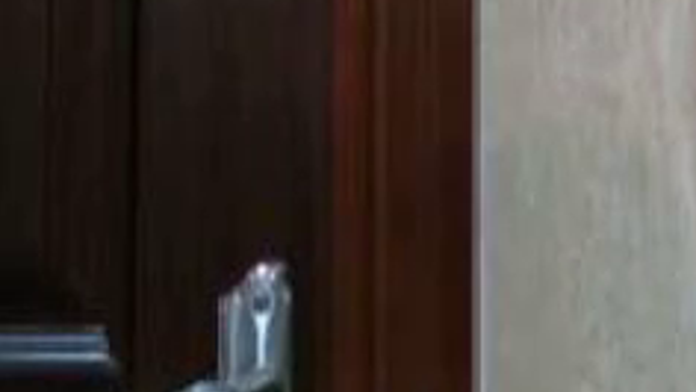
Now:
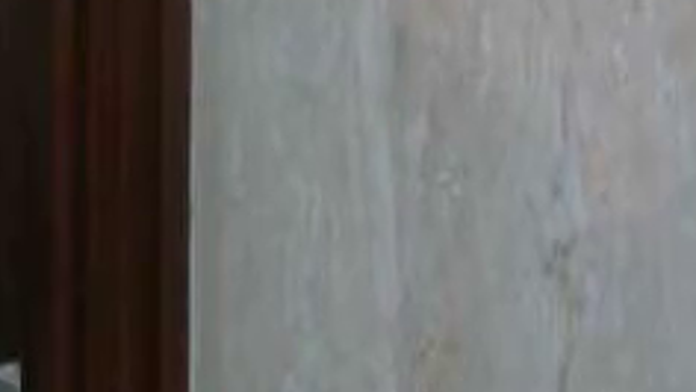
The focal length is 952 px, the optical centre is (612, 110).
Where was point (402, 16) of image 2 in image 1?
out of view
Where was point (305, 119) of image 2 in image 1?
[603, 125]
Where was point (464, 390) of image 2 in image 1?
out of view
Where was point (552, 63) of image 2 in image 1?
out of view
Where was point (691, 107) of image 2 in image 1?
out of view
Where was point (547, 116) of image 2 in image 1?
out of view
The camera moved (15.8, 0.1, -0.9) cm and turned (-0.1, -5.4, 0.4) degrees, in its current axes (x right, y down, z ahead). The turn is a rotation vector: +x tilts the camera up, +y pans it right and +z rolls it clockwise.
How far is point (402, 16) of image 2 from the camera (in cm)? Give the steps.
Match in image 1: out of view, so can't triangulate
Depth ≈ 38.5 cm
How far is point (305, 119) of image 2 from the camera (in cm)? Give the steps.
Match in image 1: (603, 125)
Lens distortion: small
Corrected for the turn = (603, 125) rotated by (0.1, 5.4, -0.4) degrees = (693, 123)
Disparity in x = 693 - 305 = 388 px
Pixels from centre = 693 - 612 = 81 px
Depth = (focal length * move right - pixels from centre * move ahead) / disparity = (952 * 15.8 - 81 * (-0.9)) / 388 = (15041.6 - (-72.9)) / 388 = 15114.5 / 388 = 39.0 cm
